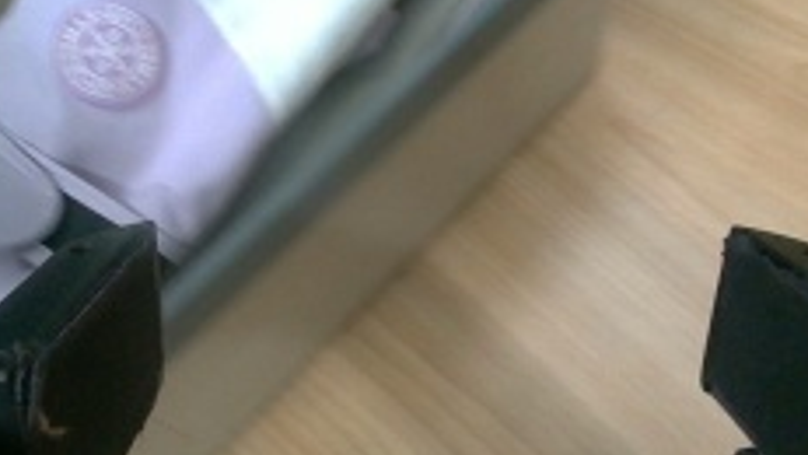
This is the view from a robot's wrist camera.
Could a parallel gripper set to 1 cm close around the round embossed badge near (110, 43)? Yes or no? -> no
